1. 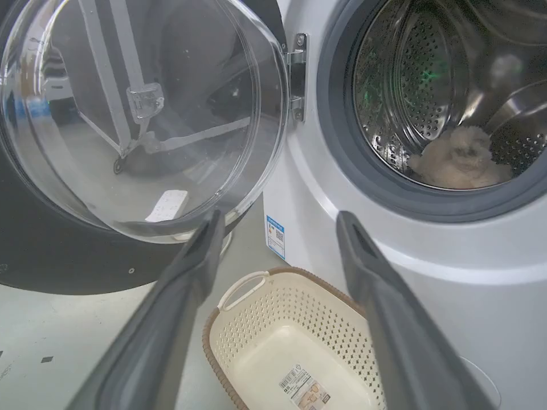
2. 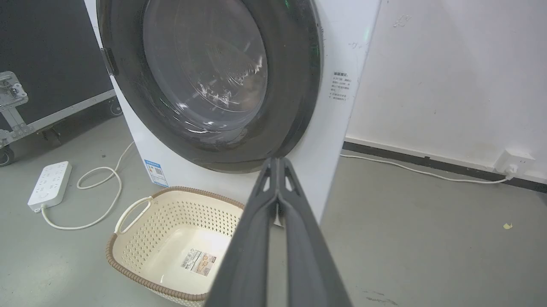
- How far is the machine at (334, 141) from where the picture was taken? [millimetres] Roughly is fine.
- 407 mm
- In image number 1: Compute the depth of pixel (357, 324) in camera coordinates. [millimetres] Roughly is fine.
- 479 mm
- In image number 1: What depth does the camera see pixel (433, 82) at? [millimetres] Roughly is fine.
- 647 mm
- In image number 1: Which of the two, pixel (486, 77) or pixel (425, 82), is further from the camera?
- pixel (425, 82)
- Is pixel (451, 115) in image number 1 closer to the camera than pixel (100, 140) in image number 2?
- yes
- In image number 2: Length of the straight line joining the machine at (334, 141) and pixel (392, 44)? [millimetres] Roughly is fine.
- 568 mm
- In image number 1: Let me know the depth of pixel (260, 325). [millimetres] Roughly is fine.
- 573 mm
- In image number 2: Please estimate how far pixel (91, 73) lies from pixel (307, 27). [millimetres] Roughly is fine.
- 1220 mm
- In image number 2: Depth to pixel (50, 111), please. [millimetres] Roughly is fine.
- 871 mm
